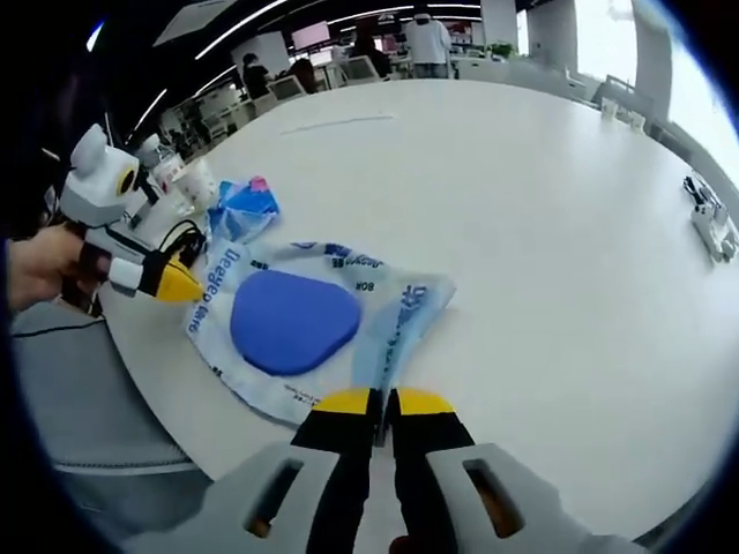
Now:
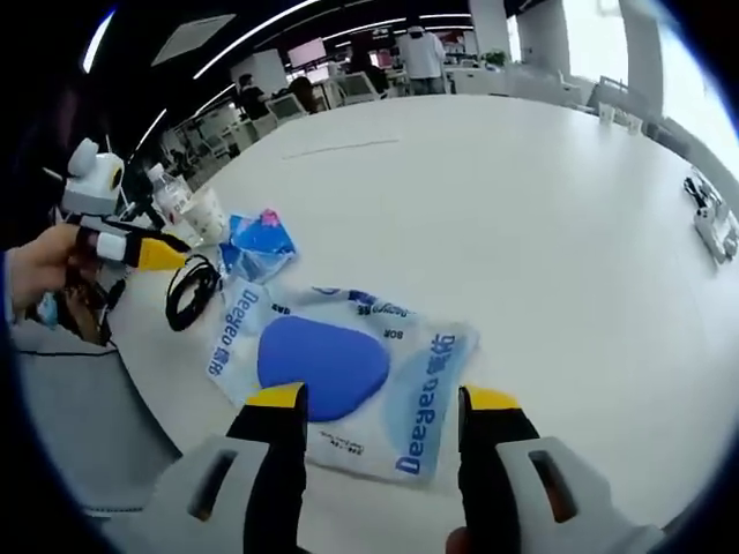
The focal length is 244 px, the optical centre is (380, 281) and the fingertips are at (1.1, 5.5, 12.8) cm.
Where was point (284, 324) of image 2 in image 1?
[260, 279]
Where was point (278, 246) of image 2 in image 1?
[263, 207]
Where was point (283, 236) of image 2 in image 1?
[269, 199]
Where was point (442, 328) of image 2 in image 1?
[414, 279]
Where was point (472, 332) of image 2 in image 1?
[445, 285]
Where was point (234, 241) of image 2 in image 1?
[222, 204]
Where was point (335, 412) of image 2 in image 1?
[301, 366]
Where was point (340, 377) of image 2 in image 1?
[308, 329]
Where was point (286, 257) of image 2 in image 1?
[270, 217]
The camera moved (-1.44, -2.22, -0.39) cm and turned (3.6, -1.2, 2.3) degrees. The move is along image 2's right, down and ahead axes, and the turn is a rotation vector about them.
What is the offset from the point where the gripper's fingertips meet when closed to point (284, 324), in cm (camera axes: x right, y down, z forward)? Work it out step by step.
Match in image 1: (260, 279)
Lens distortion: too large to triangulate
Estimated depth ≈ 18.9 cm
Right of the camera ≈ -8.0 cm
Down from the camera ≈ 3.6 cm
Offset = (right, down, depth) - fingertips = (-8.0, 3.6, 18.9) - (1.1, 5.5, 12.8) = (-9.1, -1.9, 6.1) cm
Between the fingers? no
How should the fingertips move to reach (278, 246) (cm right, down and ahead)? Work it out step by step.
Match in image 1: (263, 207)
Lens distortion: too large to triangulate
Estimated depth ≈ 26.6 cm
Right of the camera ≈ -12.0 cm
Down from the camera ≈ -4.1 cm
Offset = (right, down, depth) - fingertips = (-12.0, -4.1, 26.6) - (1.1, 5.5, 12.8) = (-13.1, -9.6, 13.8) cm
Between the fingers? no
